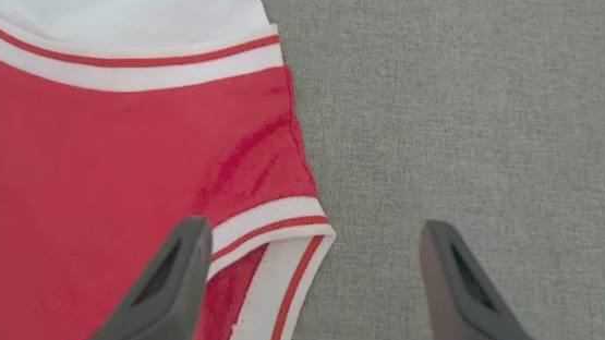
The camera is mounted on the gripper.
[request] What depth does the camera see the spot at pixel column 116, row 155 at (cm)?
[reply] 23.0
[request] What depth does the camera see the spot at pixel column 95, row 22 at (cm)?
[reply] 25.1
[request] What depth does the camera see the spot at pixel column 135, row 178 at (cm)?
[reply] 22.7
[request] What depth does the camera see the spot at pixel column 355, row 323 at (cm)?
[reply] 20.6
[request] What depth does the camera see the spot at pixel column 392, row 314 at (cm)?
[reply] 20.7
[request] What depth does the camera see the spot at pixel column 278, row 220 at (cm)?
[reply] 21.7
